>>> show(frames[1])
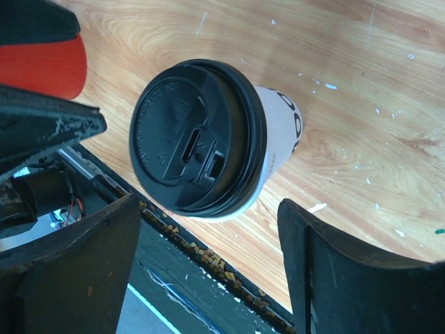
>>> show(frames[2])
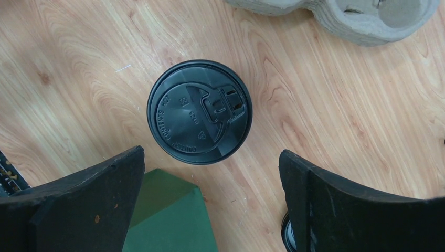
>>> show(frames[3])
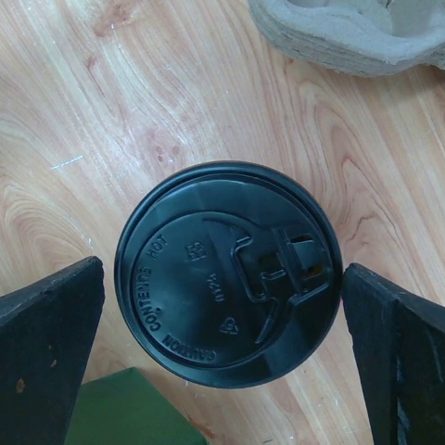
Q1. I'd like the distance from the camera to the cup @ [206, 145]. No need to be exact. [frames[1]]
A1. about 151 millimetres

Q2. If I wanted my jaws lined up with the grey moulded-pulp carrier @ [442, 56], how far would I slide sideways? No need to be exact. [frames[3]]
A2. right: 106 millimetres

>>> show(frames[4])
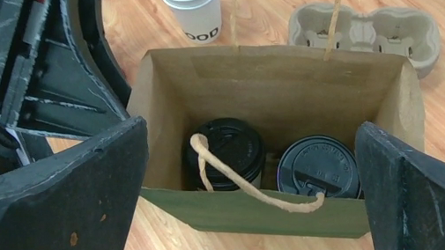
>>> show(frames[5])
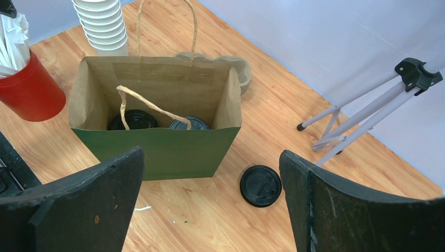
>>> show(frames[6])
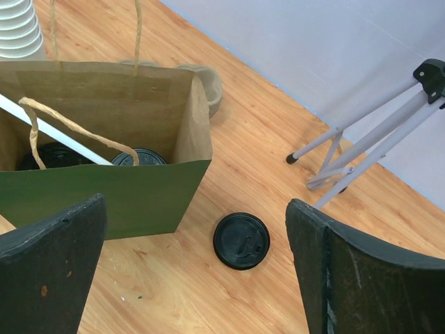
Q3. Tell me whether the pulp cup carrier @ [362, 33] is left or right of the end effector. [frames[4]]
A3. right

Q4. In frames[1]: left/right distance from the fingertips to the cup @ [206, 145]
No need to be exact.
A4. left: 1 millimetre

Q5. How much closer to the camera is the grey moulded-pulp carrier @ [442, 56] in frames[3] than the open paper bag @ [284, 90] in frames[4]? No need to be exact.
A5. 168 millimetres

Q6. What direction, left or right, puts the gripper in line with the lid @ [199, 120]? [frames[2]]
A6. left

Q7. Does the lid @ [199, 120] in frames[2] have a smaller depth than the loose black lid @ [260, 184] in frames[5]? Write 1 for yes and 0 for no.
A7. 1

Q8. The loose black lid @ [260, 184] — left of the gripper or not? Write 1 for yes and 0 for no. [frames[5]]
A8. 0

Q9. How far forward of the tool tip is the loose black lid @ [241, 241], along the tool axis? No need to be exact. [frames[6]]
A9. about 142 millimetres

